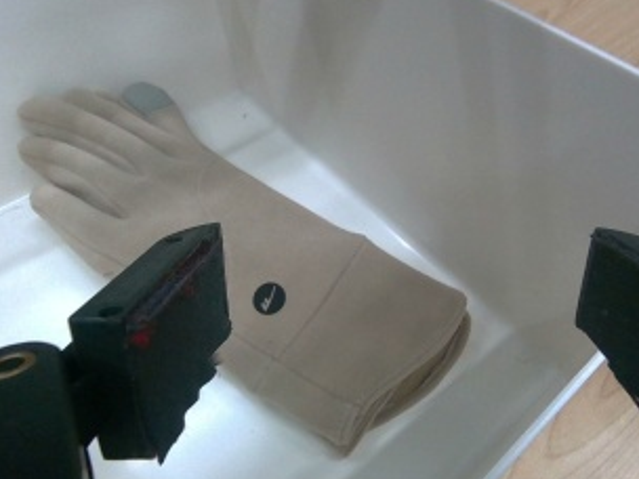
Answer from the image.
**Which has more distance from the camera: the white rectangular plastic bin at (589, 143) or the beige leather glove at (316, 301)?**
the beige leather glove

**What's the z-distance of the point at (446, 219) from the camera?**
21.3 cm

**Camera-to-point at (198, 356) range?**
8.7 cm

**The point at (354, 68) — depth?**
21.3 cm

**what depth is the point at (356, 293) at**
20.2 cm

